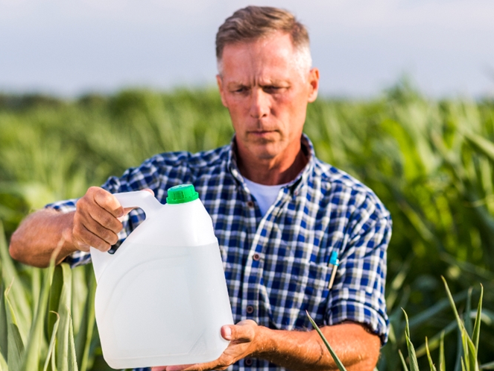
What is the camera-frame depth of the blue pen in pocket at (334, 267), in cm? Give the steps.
Edges: (336, 250), (328, 289)
True size parallel to the image plane ~ 6.1 cm
Apparent size = sqrt((336 - 328)**2 + (289 - 250)**2) = 40 px
Focal length ~ 1500 px
Depth = focal length * true size / apparent size = 1500 * 6.1 / 40 = 228.8 cm
